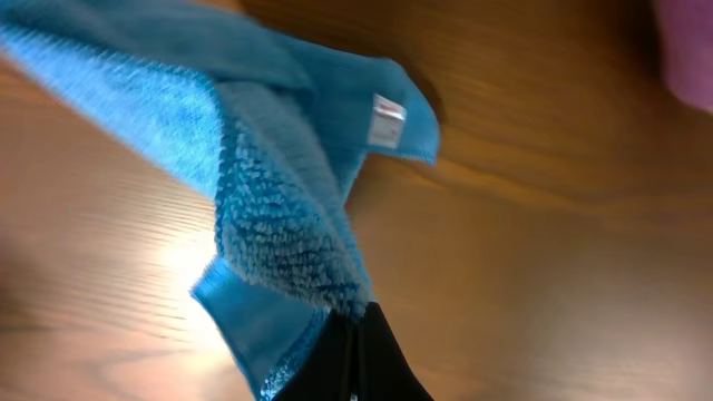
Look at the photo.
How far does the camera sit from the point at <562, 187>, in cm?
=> 30.2
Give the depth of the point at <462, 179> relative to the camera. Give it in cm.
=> 29.4
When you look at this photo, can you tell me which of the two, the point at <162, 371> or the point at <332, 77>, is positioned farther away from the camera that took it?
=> point at <162, 371>
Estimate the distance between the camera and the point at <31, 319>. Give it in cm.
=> 29.7
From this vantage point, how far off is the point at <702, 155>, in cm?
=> 30.3
